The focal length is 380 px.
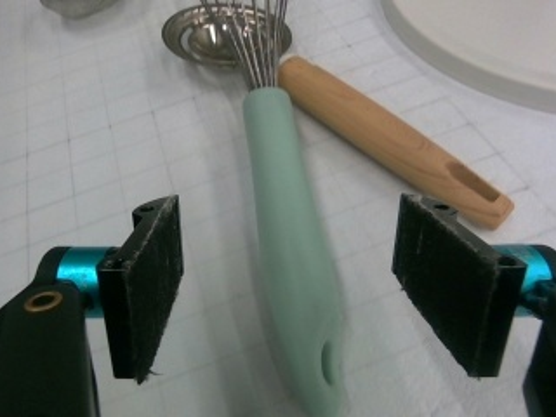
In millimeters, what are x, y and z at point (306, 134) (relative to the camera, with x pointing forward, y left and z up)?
(188, -14, 36)

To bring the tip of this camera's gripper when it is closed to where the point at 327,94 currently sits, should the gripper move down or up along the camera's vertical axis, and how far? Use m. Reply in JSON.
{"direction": "up", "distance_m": 0.058}

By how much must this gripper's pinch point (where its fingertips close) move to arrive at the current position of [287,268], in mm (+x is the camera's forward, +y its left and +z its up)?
(18, -3, -14)

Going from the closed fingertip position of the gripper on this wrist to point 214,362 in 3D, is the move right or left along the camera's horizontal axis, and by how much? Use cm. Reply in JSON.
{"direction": "left", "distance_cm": 2.4}

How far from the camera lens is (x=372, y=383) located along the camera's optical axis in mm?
130

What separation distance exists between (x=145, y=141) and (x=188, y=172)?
3.4cm

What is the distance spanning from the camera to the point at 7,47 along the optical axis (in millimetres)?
246

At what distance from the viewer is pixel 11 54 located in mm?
242

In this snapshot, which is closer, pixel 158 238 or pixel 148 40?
pixel 158 238

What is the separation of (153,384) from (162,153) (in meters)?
0.107

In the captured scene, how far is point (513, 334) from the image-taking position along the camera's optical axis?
0.416 ft

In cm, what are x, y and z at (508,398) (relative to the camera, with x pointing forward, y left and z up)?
(12.6, -7.3, -6.1)

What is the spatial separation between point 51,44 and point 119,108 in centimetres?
9.3

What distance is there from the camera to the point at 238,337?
0.459ft

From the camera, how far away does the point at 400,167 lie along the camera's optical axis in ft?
0.525

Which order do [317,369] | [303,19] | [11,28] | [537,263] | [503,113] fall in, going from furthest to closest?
[11,28] → [303,19] → [503,113] → [317,369] → [537,263]

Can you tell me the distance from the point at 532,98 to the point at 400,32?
7.7cm

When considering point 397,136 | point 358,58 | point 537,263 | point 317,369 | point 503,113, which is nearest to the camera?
point 537,263

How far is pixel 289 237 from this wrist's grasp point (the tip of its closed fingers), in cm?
2.3

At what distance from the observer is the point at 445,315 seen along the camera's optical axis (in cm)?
7.9

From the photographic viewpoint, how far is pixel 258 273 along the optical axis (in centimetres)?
15.2

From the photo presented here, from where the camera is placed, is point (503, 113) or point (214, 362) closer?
point (214, 362)

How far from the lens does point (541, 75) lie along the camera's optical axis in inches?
7.23

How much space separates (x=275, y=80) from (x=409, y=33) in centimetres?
8.6

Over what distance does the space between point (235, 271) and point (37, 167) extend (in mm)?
124

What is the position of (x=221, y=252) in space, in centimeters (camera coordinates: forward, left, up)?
(15.8, 2.4, -1.9)
